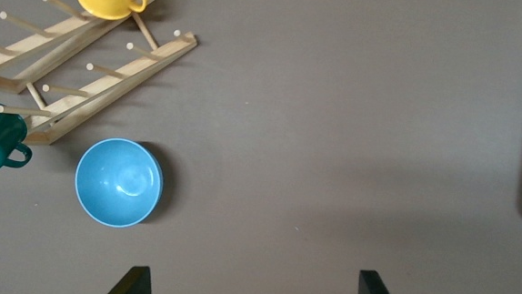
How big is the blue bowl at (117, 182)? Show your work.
Physical size ≈ 13.3 cm
Edges: (86, 150), (149, 213)
Apparent size = √((149 − 86)² + (213 − 150)²) = 89 px
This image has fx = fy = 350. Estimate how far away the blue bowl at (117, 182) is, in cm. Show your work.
Depth = focal length × physical size ÷ apparent size = 350 × 13.3 ÷ 89 = 52.3 cm
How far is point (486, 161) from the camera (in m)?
0.541
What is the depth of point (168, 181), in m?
0.575
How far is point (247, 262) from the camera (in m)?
0.570
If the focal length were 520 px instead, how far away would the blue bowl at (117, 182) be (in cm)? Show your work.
Depth = focal length × physical size ÷ apparent size = 520 × 13.3 ÷ 89 = 77.7 cm
